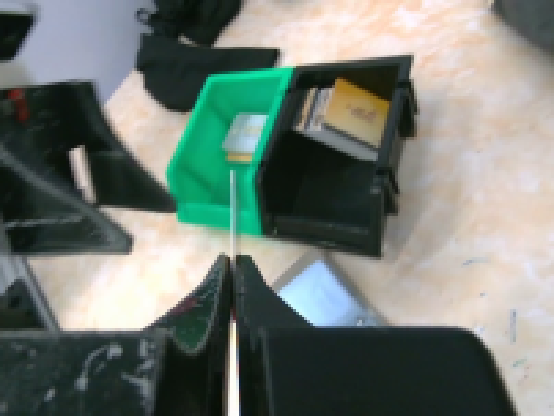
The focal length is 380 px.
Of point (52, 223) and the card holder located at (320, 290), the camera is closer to point (52, 223).
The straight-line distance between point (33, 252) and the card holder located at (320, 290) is 23.3 cm.
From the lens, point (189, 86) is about 59.0 cm away.
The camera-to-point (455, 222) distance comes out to 34.5 cm.
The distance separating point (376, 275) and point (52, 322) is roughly 45.7 cm.
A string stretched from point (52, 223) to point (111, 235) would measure 4.0 cm.
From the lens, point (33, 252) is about 22.7 cm away.
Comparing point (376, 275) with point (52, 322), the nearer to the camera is point (376, 275).
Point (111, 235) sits 22.2 cm from the camera.
